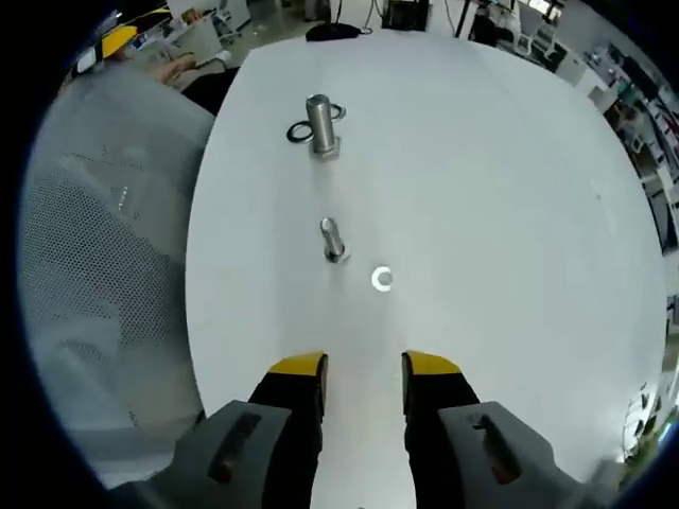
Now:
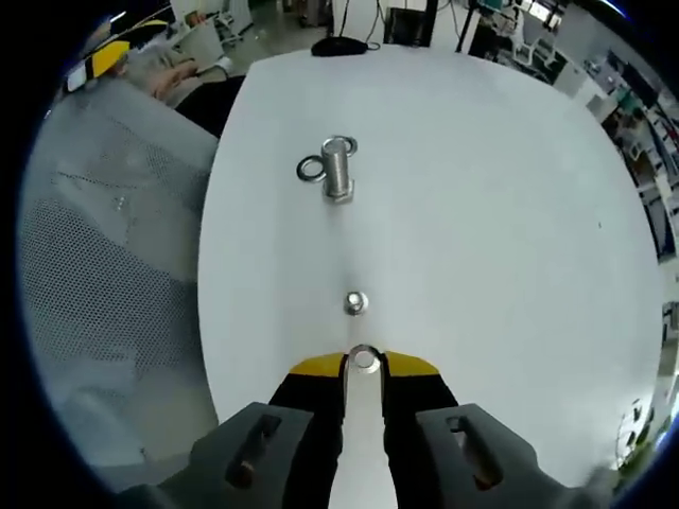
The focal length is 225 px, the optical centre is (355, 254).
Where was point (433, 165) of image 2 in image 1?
[421, 128]
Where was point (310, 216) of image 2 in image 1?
[297, 174]
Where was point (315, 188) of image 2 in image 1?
[303, 147]
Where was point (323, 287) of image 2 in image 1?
[306, 240]
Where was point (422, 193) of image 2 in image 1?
[410, 152]
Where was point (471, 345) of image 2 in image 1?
[468, 305]
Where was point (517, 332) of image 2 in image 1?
[518, 295]
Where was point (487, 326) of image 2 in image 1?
[484, 285]
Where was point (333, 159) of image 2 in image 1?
[317, 111]
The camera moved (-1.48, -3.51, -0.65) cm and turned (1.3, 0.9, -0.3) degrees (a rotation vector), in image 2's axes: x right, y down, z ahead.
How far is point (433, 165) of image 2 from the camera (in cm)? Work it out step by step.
Same point in image 1: (421, 128)
Lens distortion: too large to triangulate
Estimated depth ~ 21.8 cm
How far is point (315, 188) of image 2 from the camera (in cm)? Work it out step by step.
Same point in image 1: (303, 147)
Lens distortion: too large to triangulate
Estimated depth ~ 21.1 cm
